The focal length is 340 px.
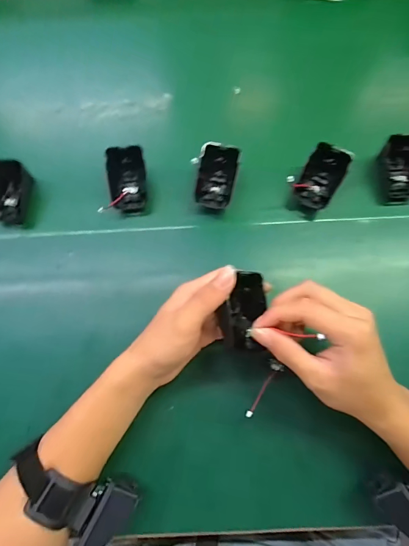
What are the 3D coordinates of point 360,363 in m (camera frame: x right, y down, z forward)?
(0.114, 0.066, 0.250)

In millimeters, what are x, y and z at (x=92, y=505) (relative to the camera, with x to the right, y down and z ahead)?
(-94, 195, 287)

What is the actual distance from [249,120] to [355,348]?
1.993ft

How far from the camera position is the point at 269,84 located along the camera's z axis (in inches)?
26.50

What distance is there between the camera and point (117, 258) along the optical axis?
386mm

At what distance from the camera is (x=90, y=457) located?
293 millimetres

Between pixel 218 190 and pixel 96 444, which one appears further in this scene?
pixel 218 190

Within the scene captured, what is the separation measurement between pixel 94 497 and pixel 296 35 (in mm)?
727

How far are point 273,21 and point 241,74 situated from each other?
10.1 cm

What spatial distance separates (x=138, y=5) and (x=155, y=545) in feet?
2.565

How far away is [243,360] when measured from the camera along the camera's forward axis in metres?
0.345

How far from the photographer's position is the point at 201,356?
0.347 metres

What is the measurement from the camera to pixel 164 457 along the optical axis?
33.4cm

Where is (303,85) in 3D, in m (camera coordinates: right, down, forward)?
(0.188, -0.359, 0.657)

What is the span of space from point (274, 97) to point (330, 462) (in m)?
0.643

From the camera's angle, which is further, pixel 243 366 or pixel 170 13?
pixel 170 13

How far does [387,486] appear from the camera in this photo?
0.933ft

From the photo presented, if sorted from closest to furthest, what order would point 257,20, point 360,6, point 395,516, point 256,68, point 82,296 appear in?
point 395,516, point 82,296, point 360,6, point 257,20, point 256,68

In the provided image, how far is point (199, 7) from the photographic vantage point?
583 millimetres

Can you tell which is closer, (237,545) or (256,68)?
(237,545)

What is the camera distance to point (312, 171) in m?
0.391

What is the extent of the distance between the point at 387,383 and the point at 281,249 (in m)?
0.181

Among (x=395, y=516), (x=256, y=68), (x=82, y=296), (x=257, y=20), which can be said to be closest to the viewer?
(x=395, y=516)
